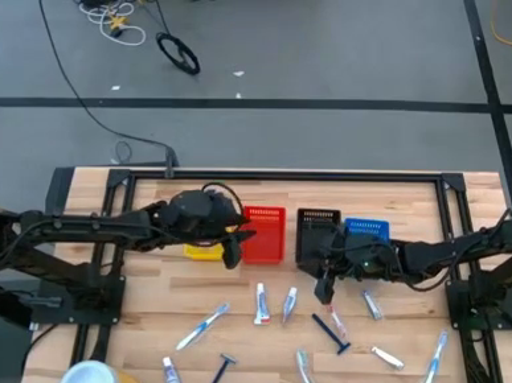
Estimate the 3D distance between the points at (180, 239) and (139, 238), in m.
0.09
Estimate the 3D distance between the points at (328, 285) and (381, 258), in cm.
13.0
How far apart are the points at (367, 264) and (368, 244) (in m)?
0.04
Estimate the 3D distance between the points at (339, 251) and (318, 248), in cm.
9.7
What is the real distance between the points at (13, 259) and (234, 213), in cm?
38.9
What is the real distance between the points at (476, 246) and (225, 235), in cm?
48.3
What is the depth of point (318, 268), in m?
0.89
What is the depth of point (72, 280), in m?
0.86
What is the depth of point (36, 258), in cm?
77.7
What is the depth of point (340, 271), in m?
0.89
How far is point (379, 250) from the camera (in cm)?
77.1
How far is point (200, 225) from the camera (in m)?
0.85
